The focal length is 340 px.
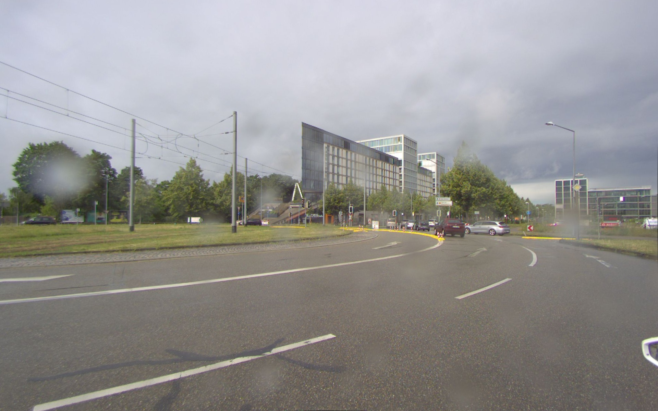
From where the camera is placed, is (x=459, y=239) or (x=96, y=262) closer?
(x=96, y=262)

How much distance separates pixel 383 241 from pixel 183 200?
47858 mm

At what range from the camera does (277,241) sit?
15.5m

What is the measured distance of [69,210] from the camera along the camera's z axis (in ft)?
234

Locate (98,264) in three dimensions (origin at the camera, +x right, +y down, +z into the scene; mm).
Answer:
(-6195, 1441, 8956)

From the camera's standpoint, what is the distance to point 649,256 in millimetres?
16435

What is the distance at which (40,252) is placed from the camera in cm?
1058

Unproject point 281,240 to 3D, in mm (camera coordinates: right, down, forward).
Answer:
(-2362, 1479, 15898)

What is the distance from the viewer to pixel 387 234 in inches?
1521

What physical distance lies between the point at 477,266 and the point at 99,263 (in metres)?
10.5

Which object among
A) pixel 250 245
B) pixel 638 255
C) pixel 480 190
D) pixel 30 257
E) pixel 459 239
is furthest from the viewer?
pixel 480 190

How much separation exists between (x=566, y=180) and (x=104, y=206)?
84.2 m

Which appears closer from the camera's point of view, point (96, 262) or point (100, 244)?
point (96, 262)

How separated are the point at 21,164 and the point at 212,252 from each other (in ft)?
319

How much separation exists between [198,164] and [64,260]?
65699 millimetres

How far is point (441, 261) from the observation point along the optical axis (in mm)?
10553

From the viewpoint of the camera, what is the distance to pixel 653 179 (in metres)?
16.4

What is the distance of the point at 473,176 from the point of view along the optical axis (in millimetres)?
57071

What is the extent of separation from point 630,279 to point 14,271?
24126 mm

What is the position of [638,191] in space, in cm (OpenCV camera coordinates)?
(1527, -76, 1676)

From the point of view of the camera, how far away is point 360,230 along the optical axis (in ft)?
113

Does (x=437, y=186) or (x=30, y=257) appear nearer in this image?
(x=30, y=257)

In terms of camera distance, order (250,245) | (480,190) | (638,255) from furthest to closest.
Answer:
1. (480,190)
2. (638,255)
3. (250,245)
